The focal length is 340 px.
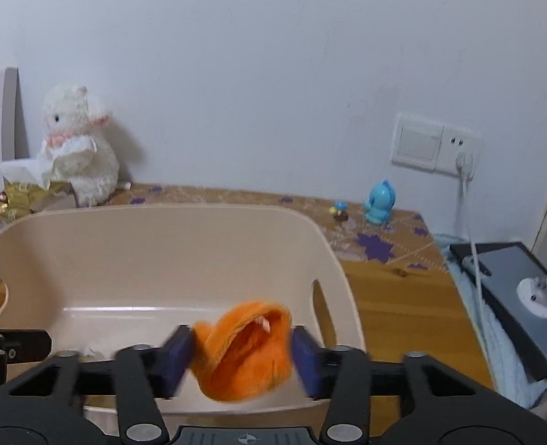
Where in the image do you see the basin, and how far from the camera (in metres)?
(158,209), 0.297 metres

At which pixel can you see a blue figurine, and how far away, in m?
[379,204], 0.539 m

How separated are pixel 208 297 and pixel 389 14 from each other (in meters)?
0.512

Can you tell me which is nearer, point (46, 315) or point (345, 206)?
point (46, 315)

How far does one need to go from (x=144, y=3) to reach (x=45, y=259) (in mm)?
473

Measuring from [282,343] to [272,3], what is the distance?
537mm

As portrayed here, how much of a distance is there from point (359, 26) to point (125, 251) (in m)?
0.487

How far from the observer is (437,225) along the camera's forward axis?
2.060ft

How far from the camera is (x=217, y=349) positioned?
0.406 feet

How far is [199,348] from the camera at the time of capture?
0.126 meters

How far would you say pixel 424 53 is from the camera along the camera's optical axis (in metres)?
0.487

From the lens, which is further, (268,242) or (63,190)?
(63,190)

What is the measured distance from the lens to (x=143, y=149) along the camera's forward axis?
2.048ft

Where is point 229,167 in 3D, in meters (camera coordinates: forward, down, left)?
(0.625, -0.103, 0.080)

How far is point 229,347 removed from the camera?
128mm

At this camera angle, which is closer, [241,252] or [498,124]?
[241,252]

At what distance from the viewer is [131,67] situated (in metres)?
0.547

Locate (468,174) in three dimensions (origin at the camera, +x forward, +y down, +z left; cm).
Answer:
(55.4, -9.6, -36.2)

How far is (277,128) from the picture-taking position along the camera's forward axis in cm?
58.3

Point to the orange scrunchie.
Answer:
[244,359]
